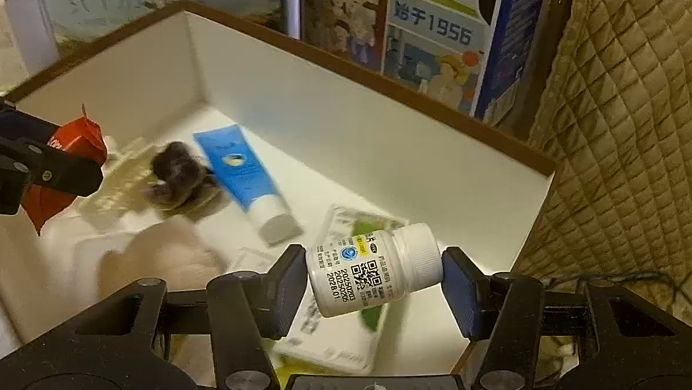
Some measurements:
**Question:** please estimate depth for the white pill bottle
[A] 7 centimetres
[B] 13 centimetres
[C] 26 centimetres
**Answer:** [B] 13 centimetres

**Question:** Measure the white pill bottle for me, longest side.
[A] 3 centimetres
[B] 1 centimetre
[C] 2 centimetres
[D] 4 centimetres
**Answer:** [D] 4 centimetres

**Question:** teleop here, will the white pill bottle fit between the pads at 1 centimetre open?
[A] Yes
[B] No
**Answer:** [B] No

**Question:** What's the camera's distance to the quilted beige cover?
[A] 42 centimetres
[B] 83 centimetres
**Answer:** [A] 42 centimetres

